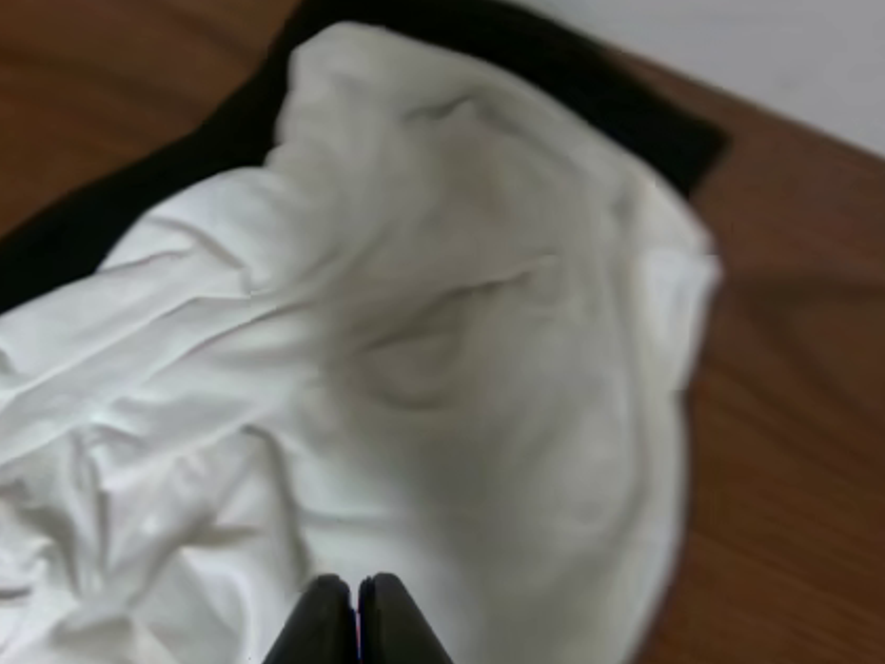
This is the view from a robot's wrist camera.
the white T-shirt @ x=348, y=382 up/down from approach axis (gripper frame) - 5 centimeters down
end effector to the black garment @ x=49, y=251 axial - 21 centimeters
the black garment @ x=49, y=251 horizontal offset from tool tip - 13 centimeters to the left
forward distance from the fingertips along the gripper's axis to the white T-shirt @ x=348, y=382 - 17 centimeters
